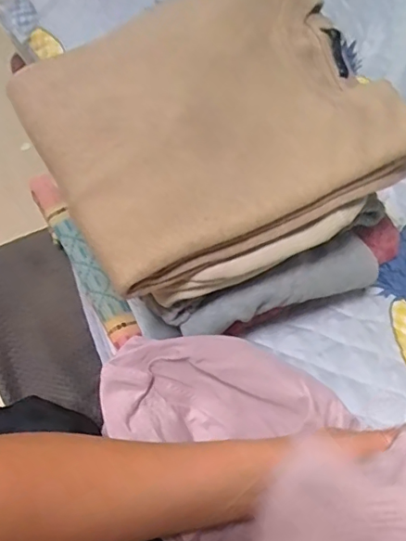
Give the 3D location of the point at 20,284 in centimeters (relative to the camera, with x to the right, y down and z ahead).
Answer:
(-23.0, 2.0, 66.1)

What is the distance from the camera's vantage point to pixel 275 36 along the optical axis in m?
0.51

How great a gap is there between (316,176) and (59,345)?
0.33 m

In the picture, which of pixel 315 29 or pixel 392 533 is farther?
pixel 315 29

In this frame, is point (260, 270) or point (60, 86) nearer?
point (260, 270)

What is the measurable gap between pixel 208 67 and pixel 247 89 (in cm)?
4.1

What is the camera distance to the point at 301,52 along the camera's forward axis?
51.7 centimetres

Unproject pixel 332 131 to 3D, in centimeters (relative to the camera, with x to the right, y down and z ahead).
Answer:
(11.1, -11.6, 46.3)

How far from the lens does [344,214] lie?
1.541 feet

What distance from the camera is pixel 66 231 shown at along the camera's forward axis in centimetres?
62.3

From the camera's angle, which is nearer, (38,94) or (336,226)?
(336,226)

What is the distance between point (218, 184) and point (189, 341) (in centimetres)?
14.0

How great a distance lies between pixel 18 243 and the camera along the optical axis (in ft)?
2.42

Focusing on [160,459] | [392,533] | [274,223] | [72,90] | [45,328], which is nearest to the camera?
[392,533]

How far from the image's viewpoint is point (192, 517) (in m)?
0.34

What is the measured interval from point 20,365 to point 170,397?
20.1 cm

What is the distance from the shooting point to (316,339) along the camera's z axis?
57.0 cm

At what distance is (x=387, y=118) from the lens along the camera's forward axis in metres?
0.47

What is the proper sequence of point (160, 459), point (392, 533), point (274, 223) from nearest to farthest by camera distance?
point (392, 533) → point (160, 459) → point (274, 223)

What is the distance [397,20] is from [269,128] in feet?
2.39

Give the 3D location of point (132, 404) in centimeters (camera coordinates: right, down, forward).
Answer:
(-6.4, 12.0, 45.2)

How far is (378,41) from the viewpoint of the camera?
1010 mm

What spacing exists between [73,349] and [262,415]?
23.0cm
